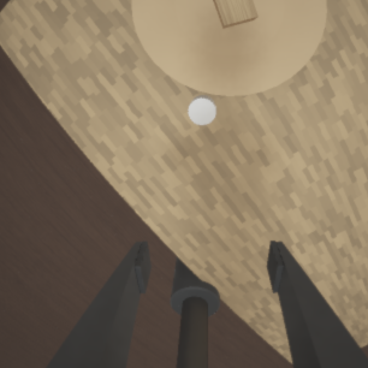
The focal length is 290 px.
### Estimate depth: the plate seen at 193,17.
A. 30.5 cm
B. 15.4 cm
A. 30.5 cm

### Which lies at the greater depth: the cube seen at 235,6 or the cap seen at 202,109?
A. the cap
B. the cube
A. the cap

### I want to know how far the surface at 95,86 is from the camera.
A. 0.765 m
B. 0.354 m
B. 0.354 m

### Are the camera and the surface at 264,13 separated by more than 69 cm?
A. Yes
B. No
B. No

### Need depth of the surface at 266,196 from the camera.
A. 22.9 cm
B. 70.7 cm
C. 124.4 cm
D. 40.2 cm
D. 40.2 cm

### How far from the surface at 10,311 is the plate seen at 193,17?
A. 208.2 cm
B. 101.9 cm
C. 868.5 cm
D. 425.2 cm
A. 208.2 cm

